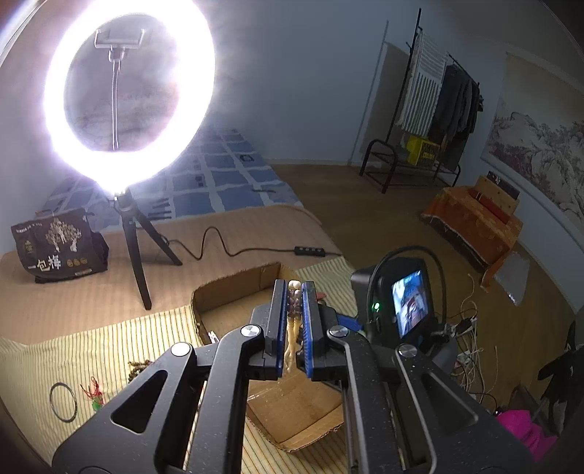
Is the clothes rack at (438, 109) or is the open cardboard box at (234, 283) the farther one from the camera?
the clothes rack

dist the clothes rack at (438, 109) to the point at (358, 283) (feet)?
7.4 feet

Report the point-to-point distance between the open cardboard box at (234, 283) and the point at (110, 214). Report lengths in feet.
1.5 feet

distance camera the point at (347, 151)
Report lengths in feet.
6.5 feet

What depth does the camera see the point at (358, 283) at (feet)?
0.5 feet

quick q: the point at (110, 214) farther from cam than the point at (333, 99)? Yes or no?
no

